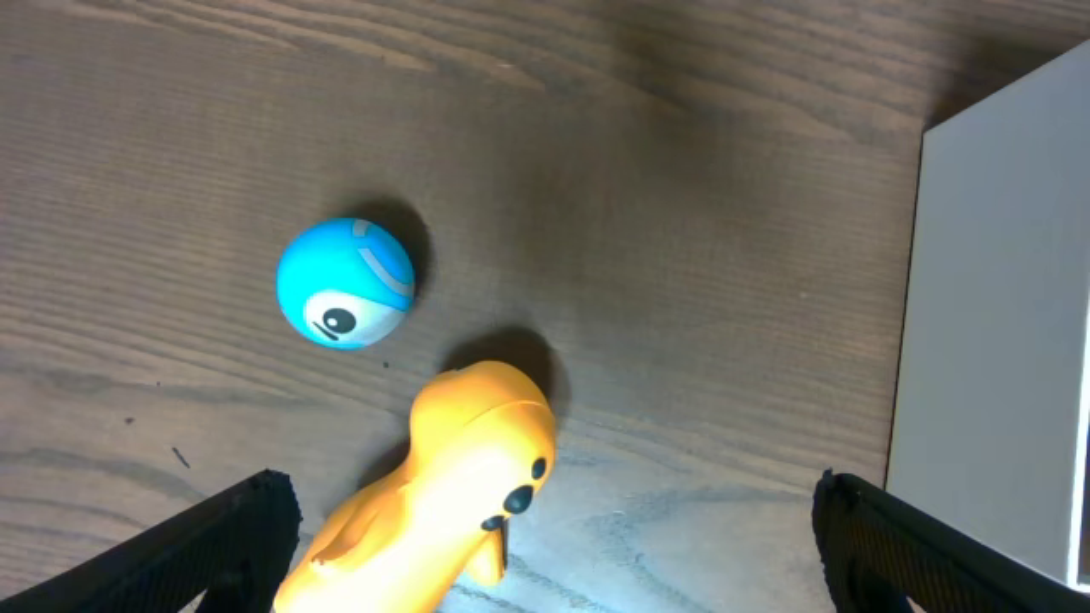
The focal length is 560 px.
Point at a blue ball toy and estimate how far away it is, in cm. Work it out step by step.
Pixel: (346, 280)
Edges: (298, 236), (390, 329)
Size in pixels = sqrt((390 - 298)^2 + (329 - 236)^2) = 131 px
Physical size ≈ 5.5 cm
Depth = focal length * physical size / size in pixels = 560 * 5.5 / 131 = 23.5 cm
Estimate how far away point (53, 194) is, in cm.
29.0
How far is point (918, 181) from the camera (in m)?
0.28
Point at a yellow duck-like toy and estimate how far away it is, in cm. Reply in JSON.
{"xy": [411, 533], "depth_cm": 21.2}
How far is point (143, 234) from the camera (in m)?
0.29
